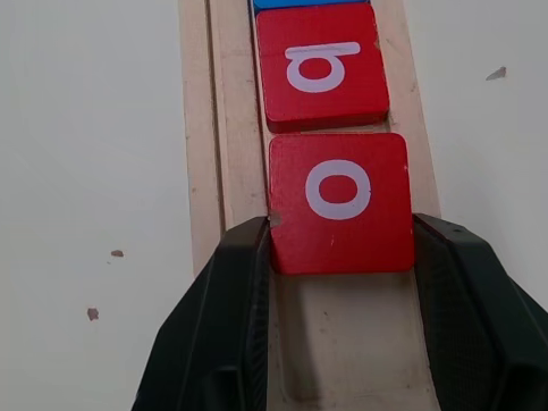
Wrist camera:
What's the camera depth reading for pixel (x=373, y=1)?
a: 59 mm b: 123 mm
Answer:
b
Pixel (x=373, y=1) to pixel (x=432, y=267), how far?
a: 149 mm b: 22 mm c: 42 mm d: 79 mm
Answer:
d
Determine whether pixel (x=123, y=229) or pixel (x=432, y=267) is closer to the camera.
a: pixel (x=432, y=267) b: pixel (x=123, y=229)
Answer:
a
Not the pixel distance, the real one: how far is pixel (x=123, y=229) from pixel (x=308, y=43)?
a: 46 mm b: 70 mm
Answer:
b
Less than 59 mm between the lens and pixel (x=225, y=102)?
a: No b: Yes
Answer:
a
Measure the straight-line distance from pixel (x=323, y=31) to pixel (x=225, y=102).
a: 115 mm b: 61 mm c: 33 mm d: 18 mm
Answer:
c
How far is pixel (x=378, y=317) from me, looking through this camera?
a: 108 mm b: 64 mm
Answer:
a
